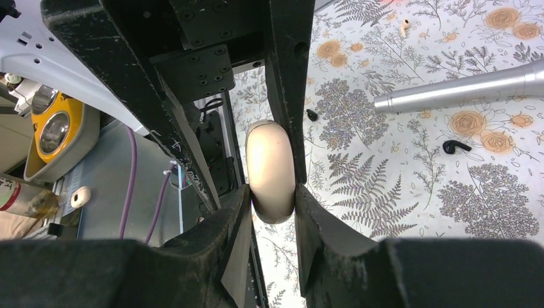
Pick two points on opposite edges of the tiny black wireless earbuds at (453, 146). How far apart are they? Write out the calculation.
Actual size ~ 2.6 cm
Edges: (443, 148), (465, 144)
Size in the image = sqrt((465 - 443)**2 + (148 - 144)**2) = 22 px
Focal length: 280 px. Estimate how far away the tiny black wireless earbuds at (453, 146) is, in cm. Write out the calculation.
Depth = focal length * actual size / size in the image = 280 * 2.6 / 22 = 33.1 cm
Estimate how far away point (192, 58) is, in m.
0.15
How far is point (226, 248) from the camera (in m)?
0.07
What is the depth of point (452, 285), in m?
0.03
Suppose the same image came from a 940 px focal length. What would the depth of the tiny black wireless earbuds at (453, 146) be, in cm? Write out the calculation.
Depth = focal length * actual size / size in the image = 940 * 2.6 / 22 = 111.1 cm
